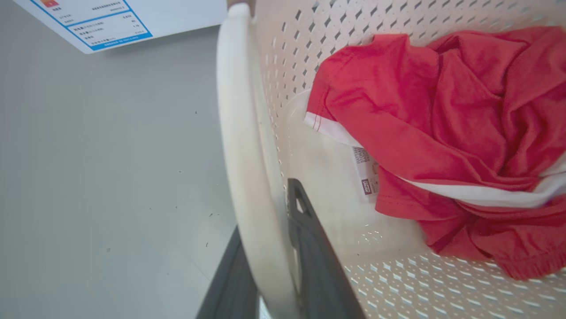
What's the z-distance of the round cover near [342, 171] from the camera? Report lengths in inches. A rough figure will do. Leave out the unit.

not in view

Depth reading at the surface at [188, 224]? Report lengths in inches. A rough figure will do. Leave out the unit.

9

